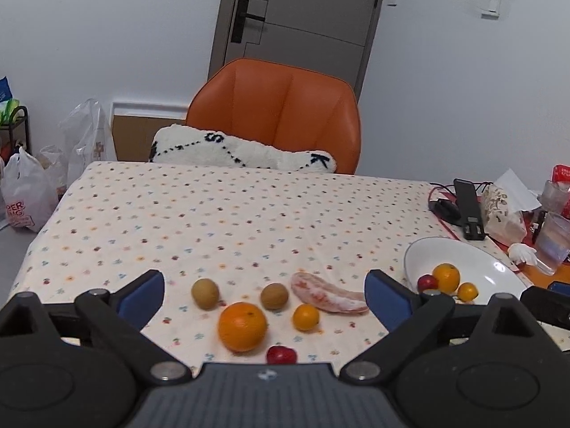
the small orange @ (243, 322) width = 4.0 cm.
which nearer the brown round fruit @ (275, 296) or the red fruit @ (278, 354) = The red fruit.
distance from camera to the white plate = 39.6 cm.
